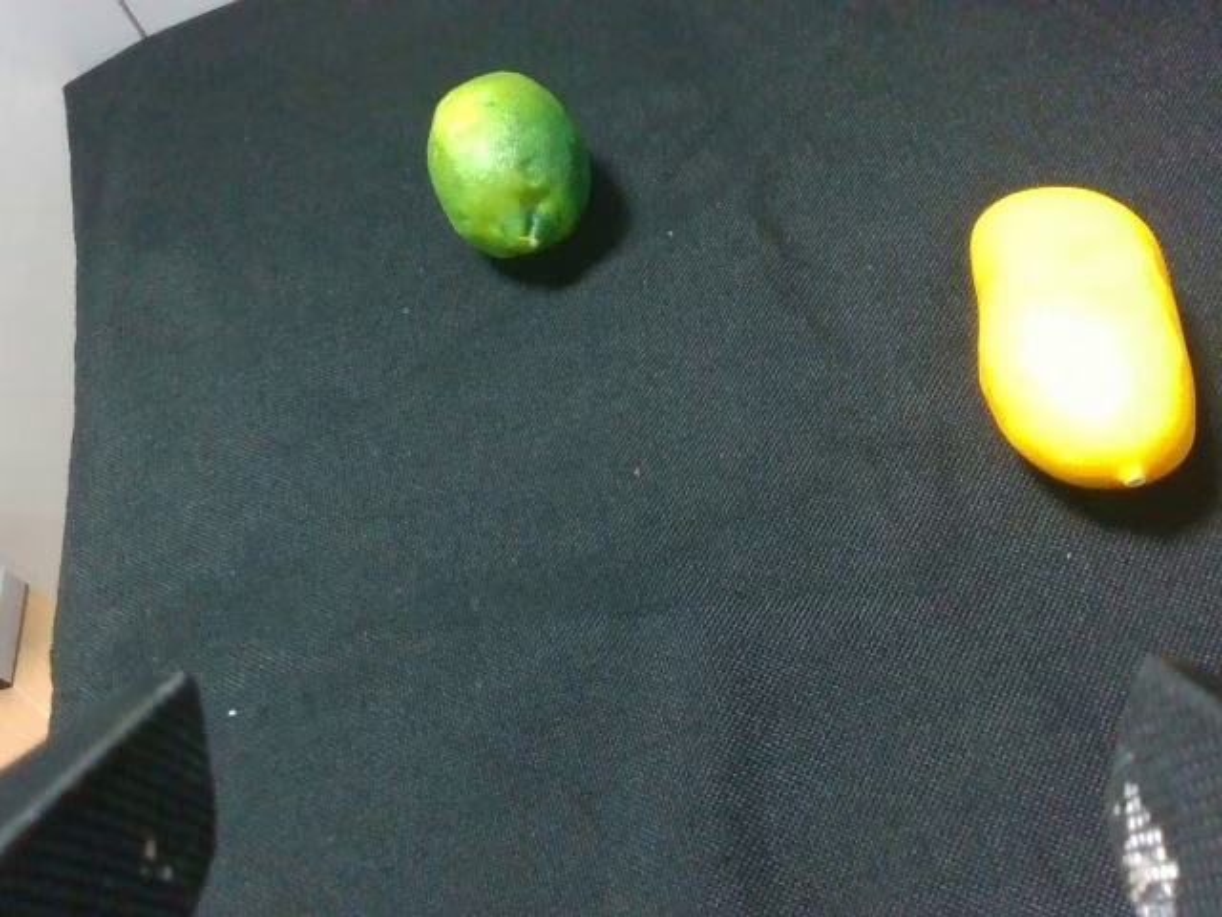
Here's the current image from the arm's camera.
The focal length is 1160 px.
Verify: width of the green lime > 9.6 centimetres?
No
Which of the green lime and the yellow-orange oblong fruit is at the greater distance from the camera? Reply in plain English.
The green lime lies farther out.
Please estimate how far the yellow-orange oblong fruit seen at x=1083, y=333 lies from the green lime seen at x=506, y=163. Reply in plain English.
17.0 centimetres
